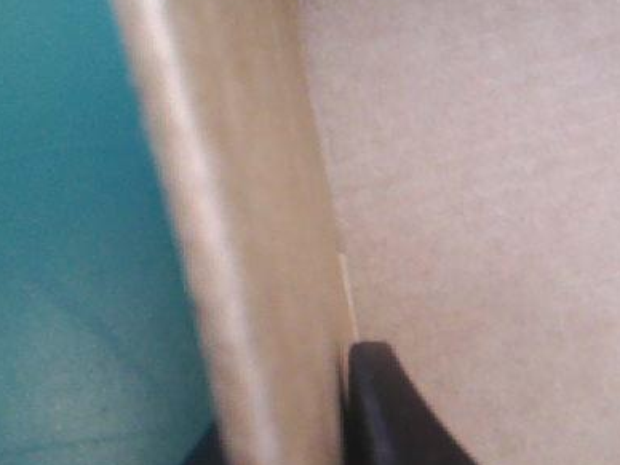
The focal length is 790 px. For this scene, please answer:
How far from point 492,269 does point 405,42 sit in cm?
4.8

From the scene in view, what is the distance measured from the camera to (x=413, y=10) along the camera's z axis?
15.0 cm

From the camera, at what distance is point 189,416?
6.42 inches

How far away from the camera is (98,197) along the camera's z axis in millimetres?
157

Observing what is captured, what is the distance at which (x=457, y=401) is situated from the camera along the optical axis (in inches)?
6.24

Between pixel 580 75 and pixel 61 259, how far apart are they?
0.108 metres

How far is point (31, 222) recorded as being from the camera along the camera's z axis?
0.522 feet

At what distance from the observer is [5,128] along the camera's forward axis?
15.6 centimetres

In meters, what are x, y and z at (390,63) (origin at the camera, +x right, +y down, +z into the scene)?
(0.016, -0.033, 0.152)

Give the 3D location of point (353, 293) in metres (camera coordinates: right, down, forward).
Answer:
(0.009, 0.012, 0.157)

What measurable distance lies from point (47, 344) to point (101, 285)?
0.056 ft

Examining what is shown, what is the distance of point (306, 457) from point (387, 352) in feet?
0.080

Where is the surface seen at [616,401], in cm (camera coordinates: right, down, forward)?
(6.0, 3.3, 15.7)

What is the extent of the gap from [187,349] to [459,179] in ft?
0.210

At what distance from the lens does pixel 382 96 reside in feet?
0.503

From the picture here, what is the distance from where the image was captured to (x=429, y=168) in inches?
6.07

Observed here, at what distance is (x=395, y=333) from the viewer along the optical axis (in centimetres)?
15.8
